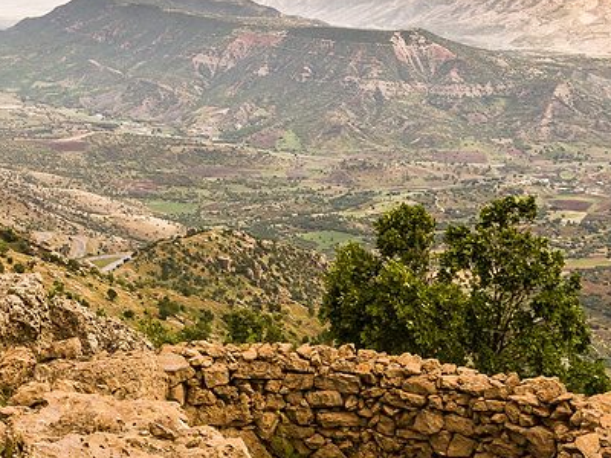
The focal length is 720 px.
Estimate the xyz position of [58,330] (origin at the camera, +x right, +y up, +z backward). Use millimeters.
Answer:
(-4658, -1912, -12852)

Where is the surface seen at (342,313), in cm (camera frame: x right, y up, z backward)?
(128, -348, -2943)

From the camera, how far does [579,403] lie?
1363cm

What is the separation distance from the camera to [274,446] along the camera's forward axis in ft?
47.0

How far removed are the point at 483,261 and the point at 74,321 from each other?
733 inches

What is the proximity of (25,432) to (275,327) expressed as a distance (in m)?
34.1

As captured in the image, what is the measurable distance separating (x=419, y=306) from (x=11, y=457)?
2201 centimetres

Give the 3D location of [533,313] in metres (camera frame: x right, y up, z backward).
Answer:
(7.60, -3.17, -27.48)

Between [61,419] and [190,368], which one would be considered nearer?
[61,419]

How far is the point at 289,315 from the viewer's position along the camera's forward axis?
73.0 metres

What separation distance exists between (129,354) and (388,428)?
5.27 metres

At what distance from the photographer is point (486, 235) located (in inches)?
1119

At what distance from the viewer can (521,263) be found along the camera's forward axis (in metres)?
27.6

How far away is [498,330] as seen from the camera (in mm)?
27651

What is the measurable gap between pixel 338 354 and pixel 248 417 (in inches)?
87.2

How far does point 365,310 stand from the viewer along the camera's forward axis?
28.4 metres

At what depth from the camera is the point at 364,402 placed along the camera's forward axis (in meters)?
14.4

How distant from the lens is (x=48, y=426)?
8.62 metres

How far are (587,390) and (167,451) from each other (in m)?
20.1
